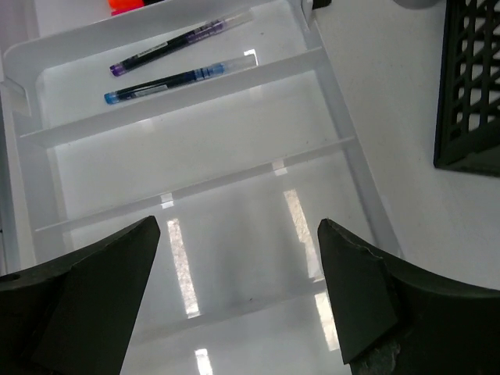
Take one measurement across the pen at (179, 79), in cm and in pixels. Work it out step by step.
Real span ≈ 14.4 cm
Edges: (104, 99), (255, 59)
Apparent span = √((255 - 104)² + (99 - 59)²) = 156 px
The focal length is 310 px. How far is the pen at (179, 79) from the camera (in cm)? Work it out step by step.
Depth = focal length × real span / apparent span = 310 × 14.4 / 156 = 28.6 cm
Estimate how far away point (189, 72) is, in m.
0.281
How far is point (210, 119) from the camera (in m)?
0.276
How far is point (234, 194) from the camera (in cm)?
26.4
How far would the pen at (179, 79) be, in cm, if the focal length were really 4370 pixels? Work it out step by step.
Depth = focal length × real span / apparent span = 4370 × 14.4 / 156 = 403.4 cm
